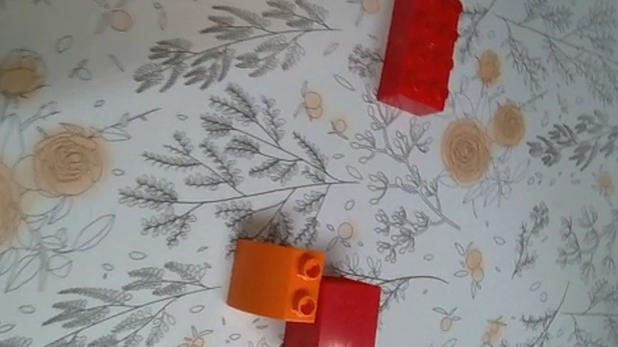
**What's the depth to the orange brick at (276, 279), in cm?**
22.0 cm.

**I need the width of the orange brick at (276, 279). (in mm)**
40 mm.

